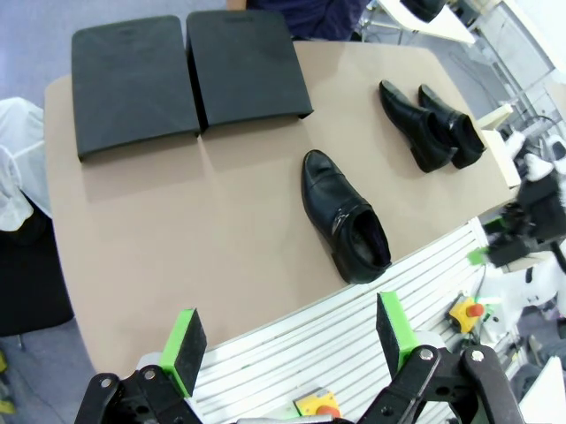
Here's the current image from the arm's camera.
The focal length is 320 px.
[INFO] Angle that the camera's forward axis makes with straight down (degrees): 26 deg
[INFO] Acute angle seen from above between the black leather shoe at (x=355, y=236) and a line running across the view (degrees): 66 deg
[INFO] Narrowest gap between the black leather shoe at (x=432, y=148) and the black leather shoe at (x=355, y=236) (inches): 9.8 inches
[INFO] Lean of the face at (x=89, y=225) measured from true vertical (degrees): 90 deg
